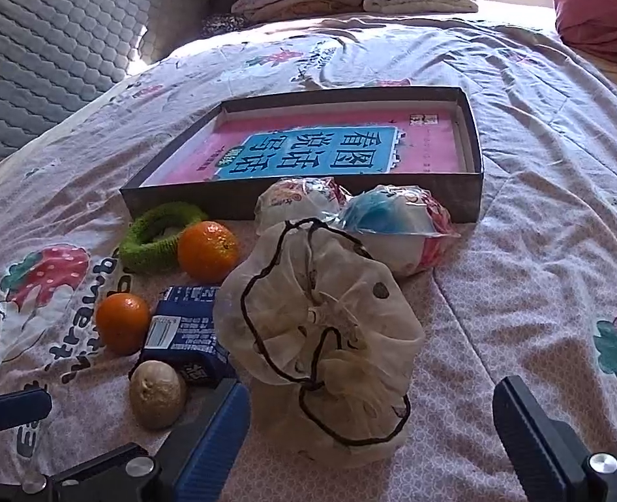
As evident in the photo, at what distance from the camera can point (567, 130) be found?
0.356m

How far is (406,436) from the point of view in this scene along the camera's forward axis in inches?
5.75

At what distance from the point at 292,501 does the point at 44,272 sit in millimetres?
292

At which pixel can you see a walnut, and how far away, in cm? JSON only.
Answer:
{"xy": [157, 394], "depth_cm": 17.5}

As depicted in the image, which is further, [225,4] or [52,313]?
[225,4]

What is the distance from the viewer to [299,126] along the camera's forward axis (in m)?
0.444

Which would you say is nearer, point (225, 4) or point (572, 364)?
point (572, 364)

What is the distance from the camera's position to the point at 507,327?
0.607 feet

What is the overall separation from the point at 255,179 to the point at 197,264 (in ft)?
0.260

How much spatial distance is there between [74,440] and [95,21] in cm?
112.2

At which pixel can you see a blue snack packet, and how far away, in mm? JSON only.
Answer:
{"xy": [185, 334], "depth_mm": 201}

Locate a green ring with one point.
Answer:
[157, 235]

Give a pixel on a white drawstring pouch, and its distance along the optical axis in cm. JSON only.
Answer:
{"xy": [323, 336], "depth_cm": 17.8}

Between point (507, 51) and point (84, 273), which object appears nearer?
point (84, 273)

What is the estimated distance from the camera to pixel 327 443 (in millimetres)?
144

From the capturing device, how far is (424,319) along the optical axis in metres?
0.204

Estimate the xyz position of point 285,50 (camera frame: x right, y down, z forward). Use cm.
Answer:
(-6.0, -40.8, 74.8)

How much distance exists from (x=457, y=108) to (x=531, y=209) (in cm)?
20.3

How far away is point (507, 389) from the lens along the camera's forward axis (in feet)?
0.320

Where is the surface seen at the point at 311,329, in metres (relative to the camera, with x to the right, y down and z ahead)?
(0.001, 0.035, 0.178)

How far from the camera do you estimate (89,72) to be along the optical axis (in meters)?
0.879

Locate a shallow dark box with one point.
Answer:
[469,134]
